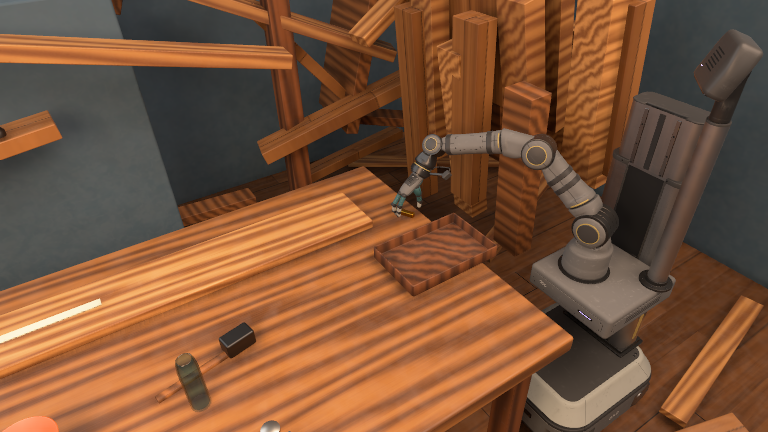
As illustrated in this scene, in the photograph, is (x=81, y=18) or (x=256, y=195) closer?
(x=81, y=18)

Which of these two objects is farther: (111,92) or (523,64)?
(111,92)

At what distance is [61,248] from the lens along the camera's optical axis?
1.94 metres

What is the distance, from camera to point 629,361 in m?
1.76

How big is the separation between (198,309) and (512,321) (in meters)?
0.82

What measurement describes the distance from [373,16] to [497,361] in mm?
1392

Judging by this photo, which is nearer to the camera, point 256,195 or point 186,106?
point 186,106

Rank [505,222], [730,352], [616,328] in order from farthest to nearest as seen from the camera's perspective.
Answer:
1. [730,352]
2. [505,222]
3. [616,328]

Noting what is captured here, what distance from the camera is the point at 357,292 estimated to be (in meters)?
1.39

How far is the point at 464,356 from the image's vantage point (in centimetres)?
120.9

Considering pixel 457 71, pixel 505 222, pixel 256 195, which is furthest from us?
pixel 256 195

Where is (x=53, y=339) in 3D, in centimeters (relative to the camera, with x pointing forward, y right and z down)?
(124.1, -80.1, 29.9)

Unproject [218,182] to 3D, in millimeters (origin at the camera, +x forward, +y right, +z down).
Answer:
(3093, -999, -202)

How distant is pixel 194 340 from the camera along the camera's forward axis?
1267 mm

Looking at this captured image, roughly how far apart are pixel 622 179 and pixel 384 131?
1641 millimetres

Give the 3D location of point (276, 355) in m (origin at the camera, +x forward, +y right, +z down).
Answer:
(1.224, -0.257, 0.333)

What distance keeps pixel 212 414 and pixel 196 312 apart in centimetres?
32.2

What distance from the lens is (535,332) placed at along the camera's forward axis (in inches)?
49.68

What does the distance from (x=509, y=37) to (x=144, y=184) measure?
1445 mm

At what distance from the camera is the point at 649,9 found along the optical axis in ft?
4.51

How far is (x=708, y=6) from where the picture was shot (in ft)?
7.11

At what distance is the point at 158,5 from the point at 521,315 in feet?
7.31

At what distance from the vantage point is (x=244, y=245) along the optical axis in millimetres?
1515
